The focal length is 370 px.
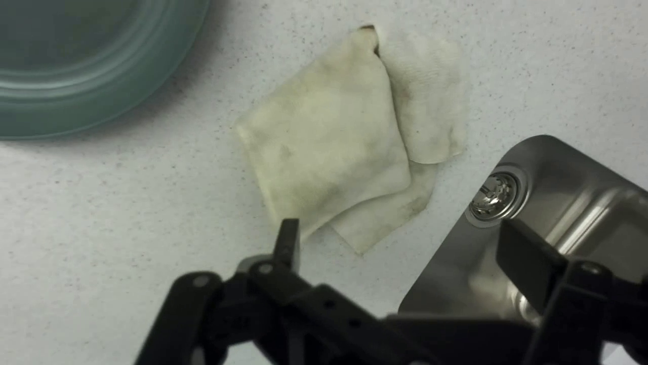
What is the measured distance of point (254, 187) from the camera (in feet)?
1.026

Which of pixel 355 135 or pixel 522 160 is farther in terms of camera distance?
pixel 522 160

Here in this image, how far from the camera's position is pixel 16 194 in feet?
0.911

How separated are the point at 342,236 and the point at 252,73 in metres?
0.169

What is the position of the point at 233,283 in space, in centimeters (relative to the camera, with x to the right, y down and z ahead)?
(-2.9, 3.1, 11.6)

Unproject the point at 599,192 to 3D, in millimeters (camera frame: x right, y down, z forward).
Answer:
(319, 11, 432)

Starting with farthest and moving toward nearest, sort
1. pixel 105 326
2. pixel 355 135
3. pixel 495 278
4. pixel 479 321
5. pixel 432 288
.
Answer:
pixel 495 278 → pixel 432 288 → pixel 105 326 → pixel 355 135 → pixel 479 321

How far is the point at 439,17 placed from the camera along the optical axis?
0.918 ft

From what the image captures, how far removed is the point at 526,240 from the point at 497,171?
258mm

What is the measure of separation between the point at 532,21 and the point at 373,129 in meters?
0.160

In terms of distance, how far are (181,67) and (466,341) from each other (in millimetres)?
248

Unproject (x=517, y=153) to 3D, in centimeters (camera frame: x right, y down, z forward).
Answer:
(18.9, -2.9, 36.4)

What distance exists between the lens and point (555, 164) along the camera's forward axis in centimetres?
38.1

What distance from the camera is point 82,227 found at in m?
0.300

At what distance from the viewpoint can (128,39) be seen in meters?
0.239

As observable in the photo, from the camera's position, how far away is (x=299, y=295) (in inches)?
3.77

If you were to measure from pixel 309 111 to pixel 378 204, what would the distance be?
0.116 metres

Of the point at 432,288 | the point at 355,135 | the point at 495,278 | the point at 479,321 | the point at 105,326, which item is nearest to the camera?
the point at 479,321

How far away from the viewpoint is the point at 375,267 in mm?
381

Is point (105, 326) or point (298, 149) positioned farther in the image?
point (105, 326)

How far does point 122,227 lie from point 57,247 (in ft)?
0.175

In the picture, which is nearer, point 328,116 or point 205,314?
point 205,314

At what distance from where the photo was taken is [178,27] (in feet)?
0.766
